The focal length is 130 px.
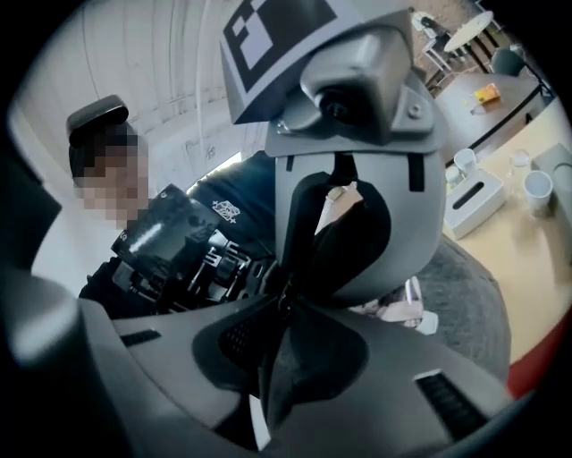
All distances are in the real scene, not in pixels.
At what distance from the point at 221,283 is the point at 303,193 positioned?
0.178 metres

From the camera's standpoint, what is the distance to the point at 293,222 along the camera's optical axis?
0.116m

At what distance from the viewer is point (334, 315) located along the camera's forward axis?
5.3 centimetres

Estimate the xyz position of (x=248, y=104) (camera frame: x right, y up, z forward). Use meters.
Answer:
(-0.022, 0.077, 0.066)

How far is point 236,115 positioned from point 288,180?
65mm

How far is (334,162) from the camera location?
0.080 meters

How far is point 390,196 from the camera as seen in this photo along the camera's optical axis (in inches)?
2.42

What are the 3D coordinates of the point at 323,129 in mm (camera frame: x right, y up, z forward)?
(24, 57, 67)

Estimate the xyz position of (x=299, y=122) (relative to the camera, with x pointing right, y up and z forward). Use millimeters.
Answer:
(10, 63, 70)

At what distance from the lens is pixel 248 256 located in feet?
0.835

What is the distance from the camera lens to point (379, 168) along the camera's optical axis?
0.061 m

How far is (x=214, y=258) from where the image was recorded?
0.611 feet

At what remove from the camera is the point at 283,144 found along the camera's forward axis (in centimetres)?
10.0

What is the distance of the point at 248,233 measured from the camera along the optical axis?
0.941ft
